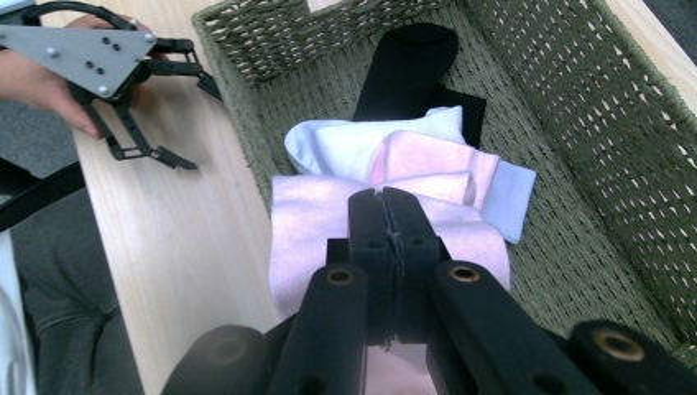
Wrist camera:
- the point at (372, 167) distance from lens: 307 millimeters
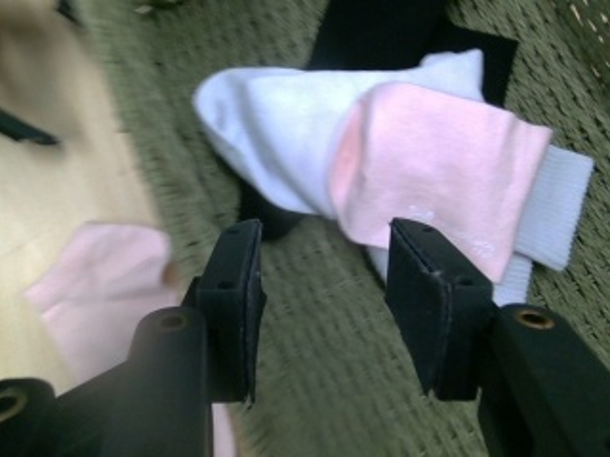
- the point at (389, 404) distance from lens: 236 millimeters
